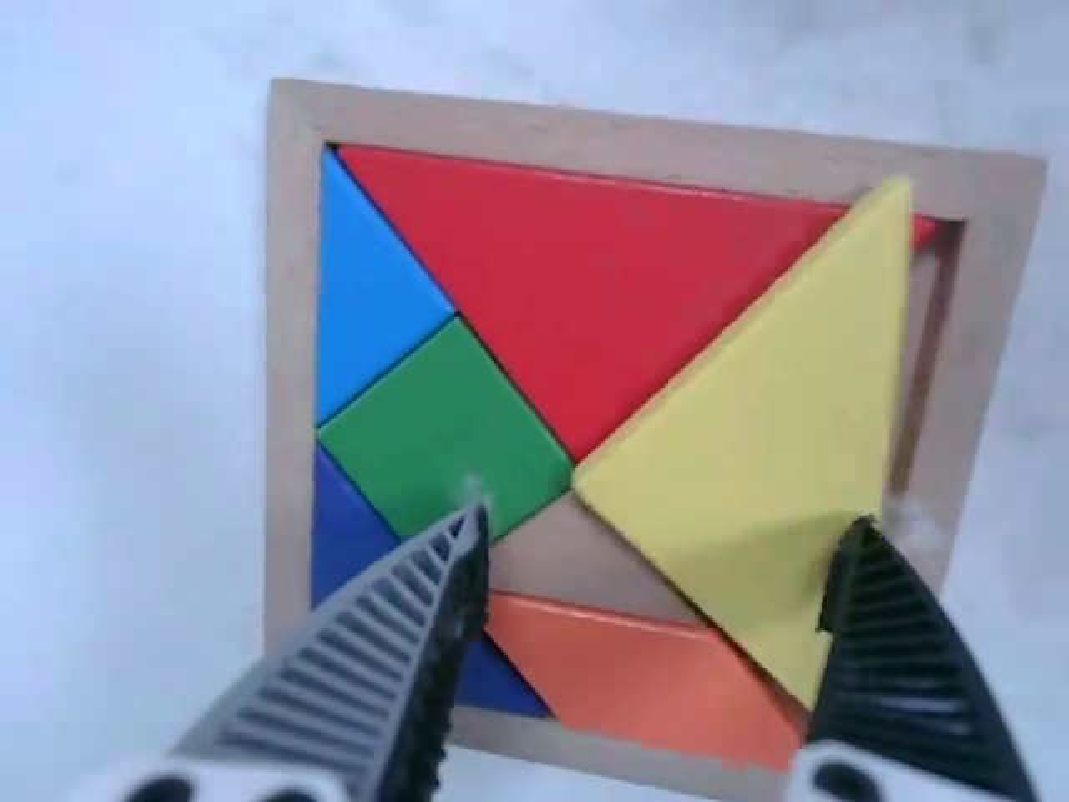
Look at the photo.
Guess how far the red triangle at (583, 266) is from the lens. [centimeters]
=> approx. 12.4 centimeters
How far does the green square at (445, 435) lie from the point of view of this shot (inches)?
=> approx. 5.2 inches
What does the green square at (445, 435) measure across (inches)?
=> approx. 1.4 inches
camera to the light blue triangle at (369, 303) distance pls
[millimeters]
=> approx. 130 millimeters
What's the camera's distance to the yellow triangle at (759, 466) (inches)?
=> approx. 4.9 inches
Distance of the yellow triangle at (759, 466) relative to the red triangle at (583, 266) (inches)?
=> approx. 1.7 inches
